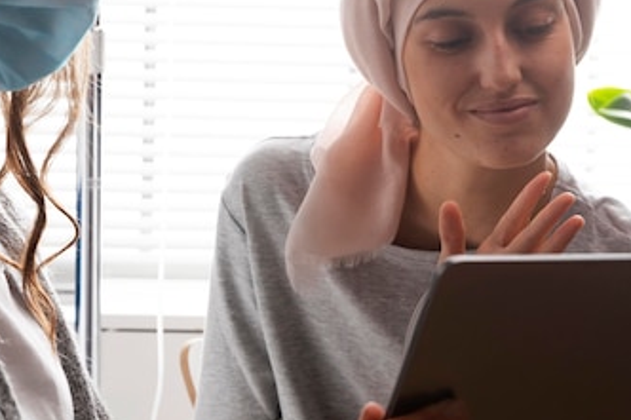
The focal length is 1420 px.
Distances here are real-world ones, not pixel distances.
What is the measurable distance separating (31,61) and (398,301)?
561 mm

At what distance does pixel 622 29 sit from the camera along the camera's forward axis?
3064 mm

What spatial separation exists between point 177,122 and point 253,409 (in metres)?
1.32

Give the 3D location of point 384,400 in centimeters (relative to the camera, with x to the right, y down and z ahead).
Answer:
(8, 21, 160)

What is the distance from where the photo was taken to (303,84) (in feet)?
9.82

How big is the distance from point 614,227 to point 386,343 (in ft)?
0.95

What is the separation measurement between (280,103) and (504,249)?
5.70 ft

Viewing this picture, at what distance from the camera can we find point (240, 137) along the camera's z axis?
9.77 feet

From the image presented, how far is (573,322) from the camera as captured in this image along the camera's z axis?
108 centimetres

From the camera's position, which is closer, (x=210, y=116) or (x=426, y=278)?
(x=426, y=278)

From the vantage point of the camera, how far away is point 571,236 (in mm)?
1269

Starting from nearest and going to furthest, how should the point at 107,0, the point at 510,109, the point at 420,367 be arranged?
the point at 420,367 → the point at 510,109 → the point at 107,0

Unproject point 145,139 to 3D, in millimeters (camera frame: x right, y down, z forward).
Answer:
(-357, -148, 2977)

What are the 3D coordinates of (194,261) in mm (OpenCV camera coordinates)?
(-253, 108, 2982)

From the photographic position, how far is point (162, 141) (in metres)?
2.96

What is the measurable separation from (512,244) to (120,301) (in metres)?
1.57

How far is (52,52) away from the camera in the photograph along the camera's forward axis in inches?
49.1

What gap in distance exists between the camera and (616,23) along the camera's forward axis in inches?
121

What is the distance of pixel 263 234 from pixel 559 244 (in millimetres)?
515

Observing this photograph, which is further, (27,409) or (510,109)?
(510,109)

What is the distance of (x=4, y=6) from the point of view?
117 centimetres

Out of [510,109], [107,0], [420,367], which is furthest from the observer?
[107,0]

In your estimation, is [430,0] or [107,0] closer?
[430,0]
